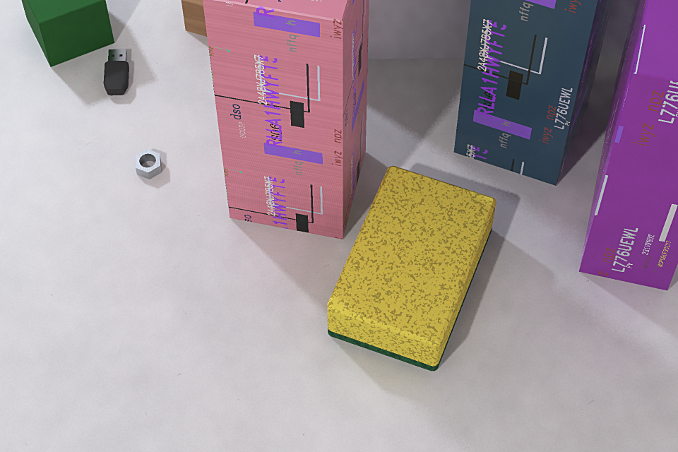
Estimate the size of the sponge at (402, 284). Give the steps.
Actual span ≈ 11.3 cm
Edges: (376, 351), (443, 181)
Span in the image = √((443 - 376)² + (351 - 181)²) = 183 px
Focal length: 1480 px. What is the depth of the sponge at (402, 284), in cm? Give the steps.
Depth = focal length · actual span / span in the image = 1480 · 11.3 / 183 = 91.4 cm
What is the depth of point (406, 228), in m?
0.894
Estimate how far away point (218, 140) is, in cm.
97.3
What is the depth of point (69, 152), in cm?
96.8
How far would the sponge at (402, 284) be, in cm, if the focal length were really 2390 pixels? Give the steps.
Depth = focal length · actual span / span in the image = 2390 · 11.3 / 183 = 147.6 cm
